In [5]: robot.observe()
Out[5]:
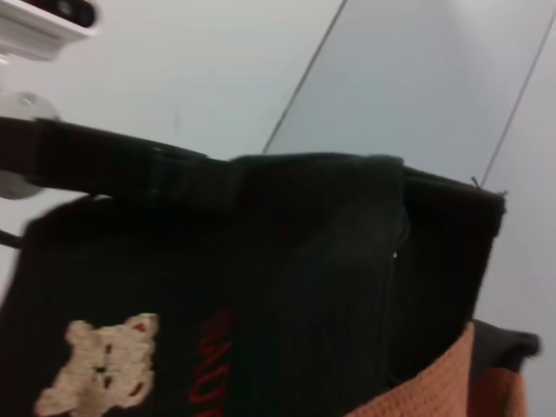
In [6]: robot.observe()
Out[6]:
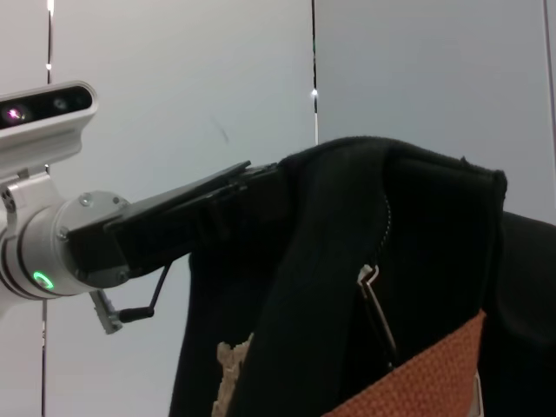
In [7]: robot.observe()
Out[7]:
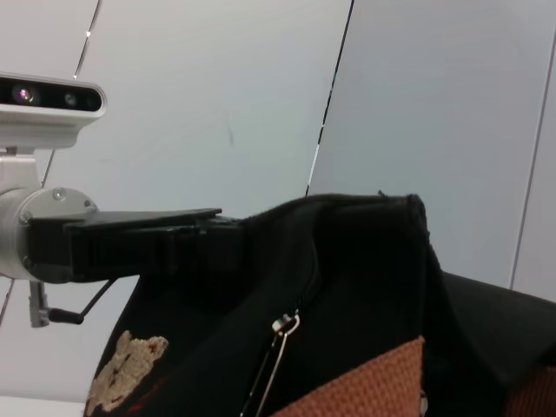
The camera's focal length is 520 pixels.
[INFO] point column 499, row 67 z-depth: 68 cm
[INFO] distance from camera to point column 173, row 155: 80 cm
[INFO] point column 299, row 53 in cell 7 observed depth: 92 cm
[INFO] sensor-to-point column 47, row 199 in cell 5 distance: 71 cm
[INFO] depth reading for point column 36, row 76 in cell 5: 67 cm
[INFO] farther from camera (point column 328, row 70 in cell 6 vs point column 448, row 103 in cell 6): Point column 328, row 70 in cell 6
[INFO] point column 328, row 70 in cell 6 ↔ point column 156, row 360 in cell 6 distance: 52 cm
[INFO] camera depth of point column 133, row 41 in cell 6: 74 cm
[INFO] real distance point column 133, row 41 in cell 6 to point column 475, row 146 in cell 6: 48 cm
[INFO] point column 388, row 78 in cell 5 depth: 82 cm
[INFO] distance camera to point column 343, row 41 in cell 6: 83 cm
